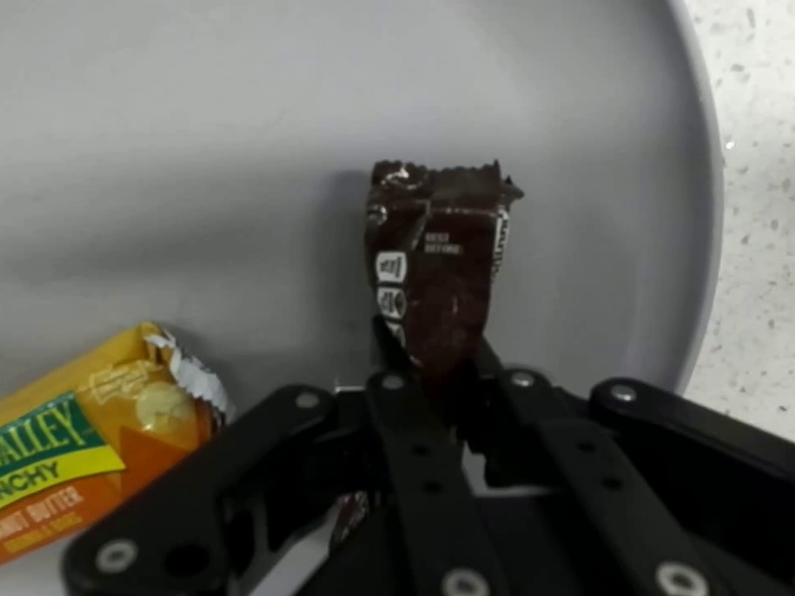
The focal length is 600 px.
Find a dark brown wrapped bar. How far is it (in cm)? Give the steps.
Position in the image: (441, 223)
Edge pixels: (444, 170), (444, 375)
Size in pixels = 375 − 170 = 205 px
Physical size ≈ 4.7 cm
Distance = focal length × physical size / size in pixels = 600 × 4.7 / 205 = 13.8 cm
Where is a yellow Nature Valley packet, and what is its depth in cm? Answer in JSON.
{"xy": [20, 463], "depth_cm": 15.4}
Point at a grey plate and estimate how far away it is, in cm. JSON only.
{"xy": [28, 166], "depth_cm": 15.5}
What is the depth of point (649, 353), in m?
0.170
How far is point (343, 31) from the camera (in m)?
0.144
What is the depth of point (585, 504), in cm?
8.3
